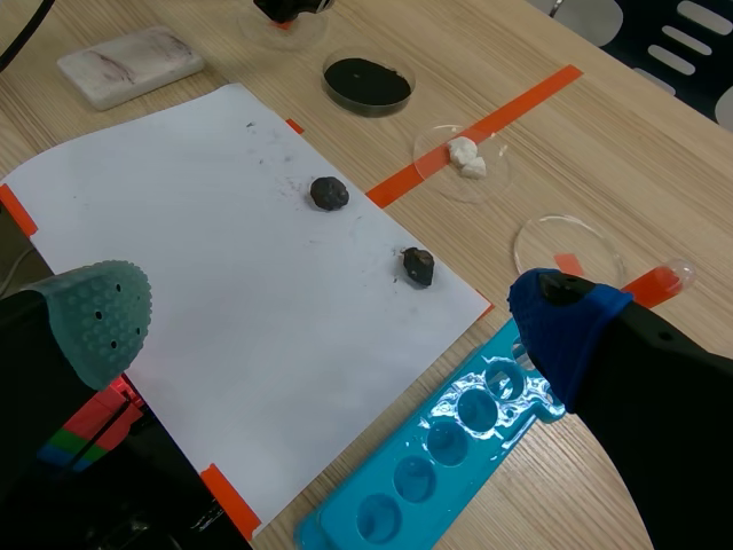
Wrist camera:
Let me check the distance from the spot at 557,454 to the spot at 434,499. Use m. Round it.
0.09
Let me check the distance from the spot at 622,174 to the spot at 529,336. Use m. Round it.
0.39
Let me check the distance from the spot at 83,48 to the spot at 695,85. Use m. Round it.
1.11
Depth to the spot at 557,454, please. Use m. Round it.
0.28
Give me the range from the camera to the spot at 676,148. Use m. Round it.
0.45
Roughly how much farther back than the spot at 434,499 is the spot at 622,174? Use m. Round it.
0.18
